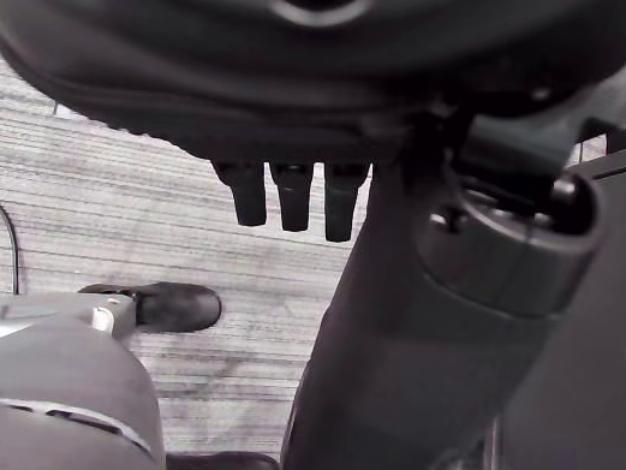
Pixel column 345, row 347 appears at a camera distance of 10 cm.
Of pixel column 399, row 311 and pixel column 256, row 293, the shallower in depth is pixel column 399, row 311.
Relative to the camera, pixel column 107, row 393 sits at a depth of 12 cm.
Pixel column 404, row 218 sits 8 cm from the camera.
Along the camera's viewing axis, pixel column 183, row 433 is 58 cm out.
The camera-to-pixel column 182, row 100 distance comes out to 6 cm.
